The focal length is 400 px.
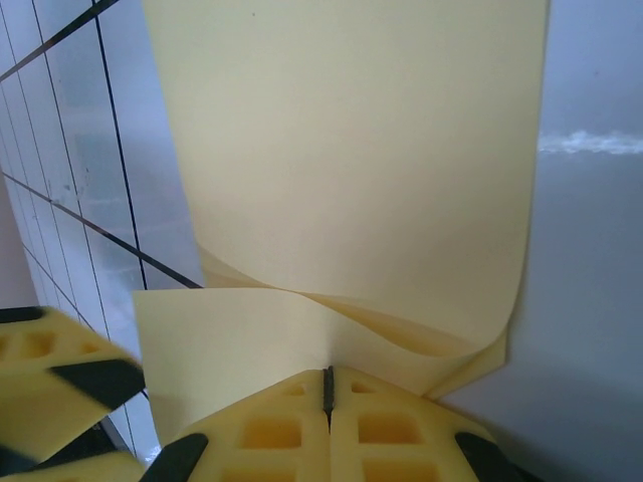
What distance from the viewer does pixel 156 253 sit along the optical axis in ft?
0.548

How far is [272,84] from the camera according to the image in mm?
87

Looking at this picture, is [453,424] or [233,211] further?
[233,211]

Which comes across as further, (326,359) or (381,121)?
(326,359)

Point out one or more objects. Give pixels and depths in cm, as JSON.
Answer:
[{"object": "curled sheet", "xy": [342, 152], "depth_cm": 7.6}]

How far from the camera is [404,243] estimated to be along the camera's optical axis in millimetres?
71

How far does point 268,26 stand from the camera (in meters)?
0.083

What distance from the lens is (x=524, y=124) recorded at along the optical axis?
5.2 cm

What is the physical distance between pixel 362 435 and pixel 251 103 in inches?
2.96

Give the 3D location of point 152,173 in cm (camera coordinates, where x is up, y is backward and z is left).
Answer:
(2.7, -14.9, 6.4)

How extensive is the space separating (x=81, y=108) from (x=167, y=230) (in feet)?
0.323

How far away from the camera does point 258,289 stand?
10.6 cm

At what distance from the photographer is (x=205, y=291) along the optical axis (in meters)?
0.118

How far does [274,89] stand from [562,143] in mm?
59

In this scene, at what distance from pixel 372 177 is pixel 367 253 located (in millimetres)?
15

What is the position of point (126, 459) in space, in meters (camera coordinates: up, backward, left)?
(-0.055, -0.101, 0.050)

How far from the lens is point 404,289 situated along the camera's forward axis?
73mm

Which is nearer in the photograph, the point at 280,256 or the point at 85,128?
the point at 280,256
